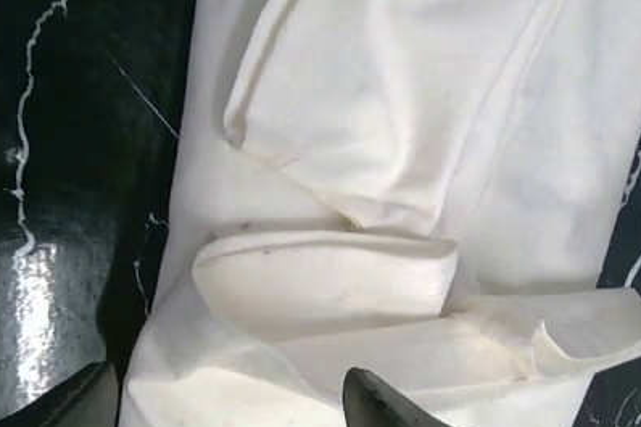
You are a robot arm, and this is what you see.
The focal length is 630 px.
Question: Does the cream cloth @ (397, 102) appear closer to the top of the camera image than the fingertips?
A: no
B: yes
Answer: B: yes

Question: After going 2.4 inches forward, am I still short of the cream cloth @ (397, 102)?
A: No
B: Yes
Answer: B: Yes

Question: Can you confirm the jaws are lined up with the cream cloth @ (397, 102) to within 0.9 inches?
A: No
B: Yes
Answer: A: No

